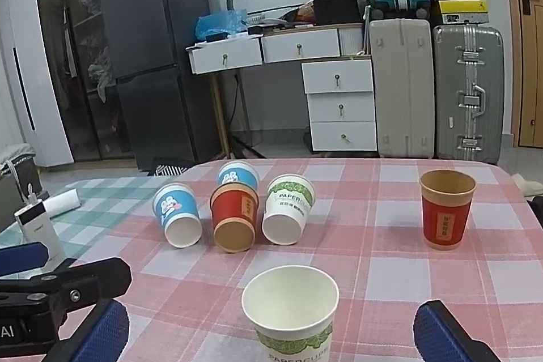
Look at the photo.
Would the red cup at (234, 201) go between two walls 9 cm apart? yes
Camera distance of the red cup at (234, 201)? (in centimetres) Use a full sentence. In this image, the depth of the red cup at (234, 201) is roughly 48.6 cm.
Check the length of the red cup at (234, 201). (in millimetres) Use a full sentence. Judging from the image, the red cup at (234, 201) is about 104 mm long.
